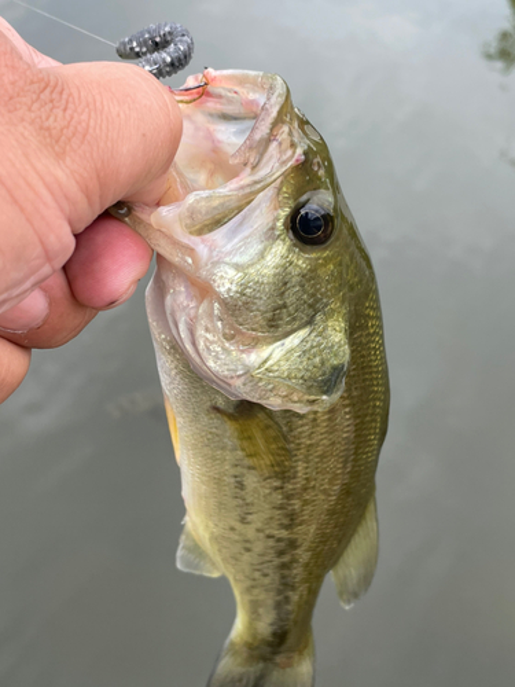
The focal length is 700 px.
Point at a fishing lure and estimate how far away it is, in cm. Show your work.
Pixel: (159, 48)
Endpoints: (117, 48), (192, 48)
Size in pixels = 192 - 117 = 75 px
Real size ≈ 2.2 cm
Depth = focal length × real size / size in pixels = 700 × 2.2 / 75 = 20.5 cm
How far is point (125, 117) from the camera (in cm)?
14.5
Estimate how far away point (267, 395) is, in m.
0.206
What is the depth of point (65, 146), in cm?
13.7
